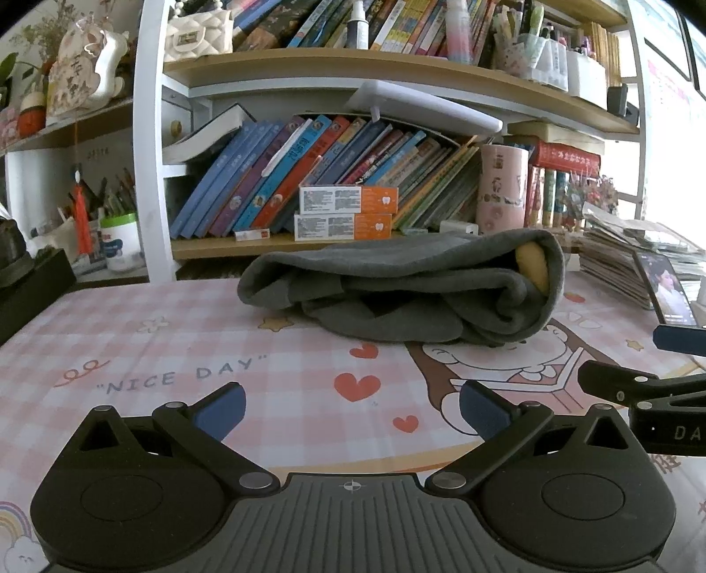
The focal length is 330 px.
### As seen in the photo, which lies farther from the camera: the spot at pixel (565, 372) or the spot at pixel (510, 457)?
the spot at pixel (565, 372)

### distance from camera to the spot at pixel (211, 351) (cm)?
Around 26.9 centimeters.

### Nearer to camera: the spot at pixel (467, 390), or the spot at pixel (343, 293)?
Looks like the spot at pixel (467, 390).

